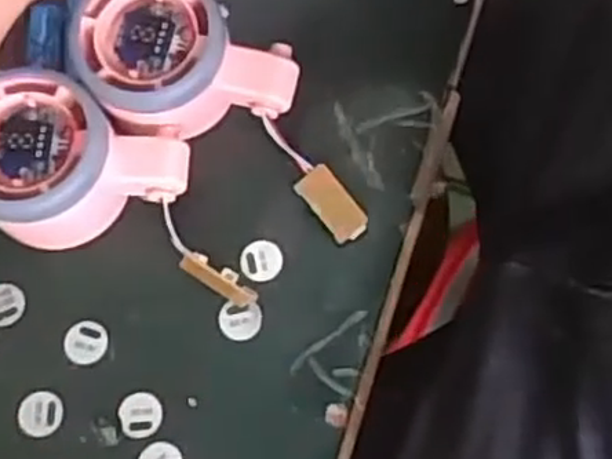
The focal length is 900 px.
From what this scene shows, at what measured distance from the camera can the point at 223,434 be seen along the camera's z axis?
1.137 ft

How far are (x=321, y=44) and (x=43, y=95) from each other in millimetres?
127

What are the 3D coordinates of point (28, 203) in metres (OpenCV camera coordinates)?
(-0.099, -0.009, 0.323)

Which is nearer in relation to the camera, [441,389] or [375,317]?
[375,317]

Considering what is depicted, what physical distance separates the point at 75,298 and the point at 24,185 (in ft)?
0.190

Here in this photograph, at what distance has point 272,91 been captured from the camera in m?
0.351

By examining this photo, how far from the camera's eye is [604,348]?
0.502 m

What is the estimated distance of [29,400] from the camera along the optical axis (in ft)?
1.159

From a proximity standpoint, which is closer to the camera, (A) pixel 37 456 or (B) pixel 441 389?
(A) pixel 37 456

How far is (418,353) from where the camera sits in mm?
568

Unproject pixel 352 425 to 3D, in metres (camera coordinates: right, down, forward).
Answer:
(0.018, 0.075, 0.346)

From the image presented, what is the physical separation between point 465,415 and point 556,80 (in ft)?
0.693

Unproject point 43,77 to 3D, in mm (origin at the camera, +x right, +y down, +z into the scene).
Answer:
(-98, -57, 339)

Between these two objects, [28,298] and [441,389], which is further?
[441,389]

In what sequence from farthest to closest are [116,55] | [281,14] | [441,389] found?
[441,389] → [281,14] → [116,55]

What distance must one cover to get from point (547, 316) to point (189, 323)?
26.3 cm

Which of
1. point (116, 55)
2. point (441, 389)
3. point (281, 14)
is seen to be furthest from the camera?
point (441, 389)

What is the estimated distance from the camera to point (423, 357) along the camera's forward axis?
568 millimetres

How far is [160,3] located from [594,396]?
1.047 feet

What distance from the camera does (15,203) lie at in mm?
323

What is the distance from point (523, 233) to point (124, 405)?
29.0cm

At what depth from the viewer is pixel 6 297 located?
14.43 inches

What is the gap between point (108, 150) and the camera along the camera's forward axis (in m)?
0.340
